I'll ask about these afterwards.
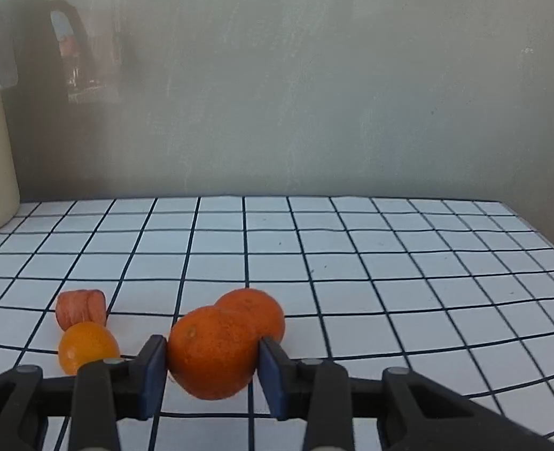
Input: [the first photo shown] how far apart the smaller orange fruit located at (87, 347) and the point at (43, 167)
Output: Approx. 34.0 centimeters
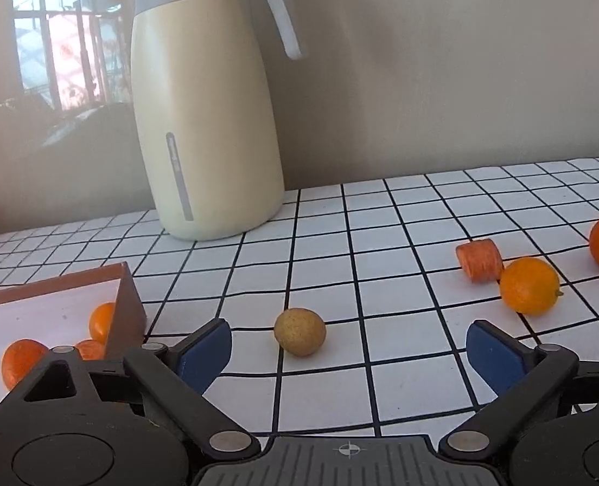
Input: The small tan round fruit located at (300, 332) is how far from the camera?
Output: Approx. 21.4 centimeters
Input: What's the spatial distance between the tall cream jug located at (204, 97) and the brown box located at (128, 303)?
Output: Approx. 18.1 centimeters
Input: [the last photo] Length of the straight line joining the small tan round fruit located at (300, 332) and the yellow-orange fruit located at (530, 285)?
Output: Approx. 13.2 centimeters
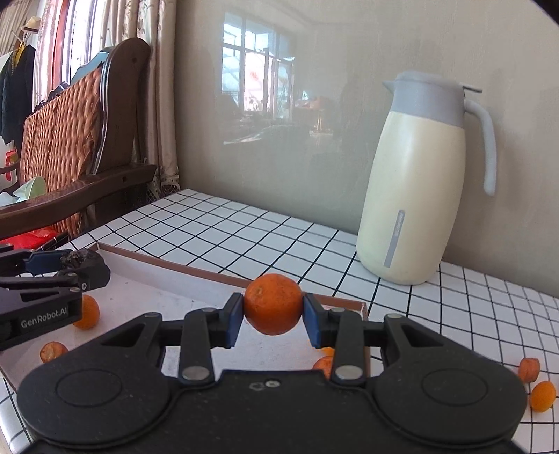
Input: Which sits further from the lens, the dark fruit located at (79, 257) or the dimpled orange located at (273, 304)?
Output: The dark fruit
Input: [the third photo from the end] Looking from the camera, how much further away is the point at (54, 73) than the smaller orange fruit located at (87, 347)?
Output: Approx. 20.3 centimeters
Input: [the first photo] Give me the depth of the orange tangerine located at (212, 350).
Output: Approx. 13.1 centimeters
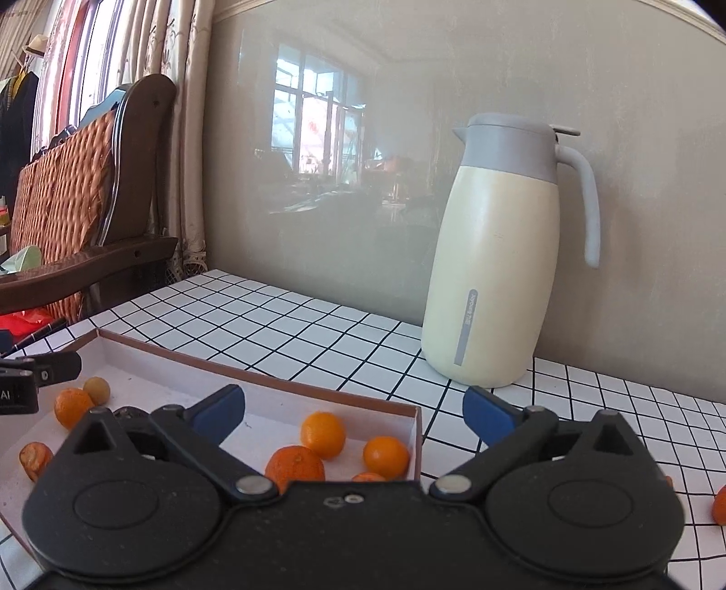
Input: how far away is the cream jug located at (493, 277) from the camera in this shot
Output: Approx. 29.4 centimeters
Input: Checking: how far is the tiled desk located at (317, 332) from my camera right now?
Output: Approx. 42.9 centimeters
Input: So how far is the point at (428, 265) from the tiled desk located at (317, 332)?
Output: Approx. 18.1 centimeters
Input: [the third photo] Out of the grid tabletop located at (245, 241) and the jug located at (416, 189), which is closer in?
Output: The jug
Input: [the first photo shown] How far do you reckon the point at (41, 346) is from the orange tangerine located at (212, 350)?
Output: Approx. 15.2 centimeters
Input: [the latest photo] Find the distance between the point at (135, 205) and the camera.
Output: Approx. 53.2 centimeters
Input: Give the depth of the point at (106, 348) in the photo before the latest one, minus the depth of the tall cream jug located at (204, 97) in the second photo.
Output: -26.3 centimeters
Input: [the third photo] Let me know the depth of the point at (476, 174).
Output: Approx. 32.6 centimeters
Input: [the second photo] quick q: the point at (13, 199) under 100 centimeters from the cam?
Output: Yes
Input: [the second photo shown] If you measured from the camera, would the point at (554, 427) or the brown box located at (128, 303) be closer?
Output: The point at (554, 427)
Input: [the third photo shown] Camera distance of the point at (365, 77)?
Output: Approx. 36.1 centimeters
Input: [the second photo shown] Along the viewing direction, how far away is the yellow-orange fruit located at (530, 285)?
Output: Approx. 20.2 centimeters
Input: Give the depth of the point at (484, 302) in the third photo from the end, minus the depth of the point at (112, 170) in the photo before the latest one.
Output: -27.5 centimeters
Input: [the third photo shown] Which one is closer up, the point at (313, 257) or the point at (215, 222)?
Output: The point at (313, 257)
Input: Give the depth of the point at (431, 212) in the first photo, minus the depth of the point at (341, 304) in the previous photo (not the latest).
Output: 19.0 centimeters
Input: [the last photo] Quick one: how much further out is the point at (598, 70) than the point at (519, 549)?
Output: Approx. 23.0 centimeters
